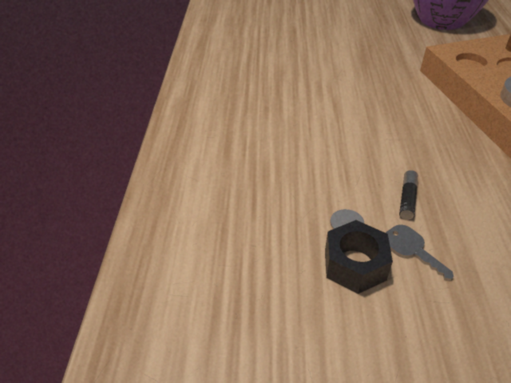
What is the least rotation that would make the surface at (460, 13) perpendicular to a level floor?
~24 degrees
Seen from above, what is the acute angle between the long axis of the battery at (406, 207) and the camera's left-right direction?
~73 degrees
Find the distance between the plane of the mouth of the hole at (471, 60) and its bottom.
~0.7 cm
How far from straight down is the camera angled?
~46 degrees
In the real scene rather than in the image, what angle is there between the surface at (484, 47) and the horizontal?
~0 degrees
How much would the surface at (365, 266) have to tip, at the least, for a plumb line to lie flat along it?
~90 degrees
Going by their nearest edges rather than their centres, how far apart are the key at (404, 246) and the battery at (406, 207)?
~0.8 cm
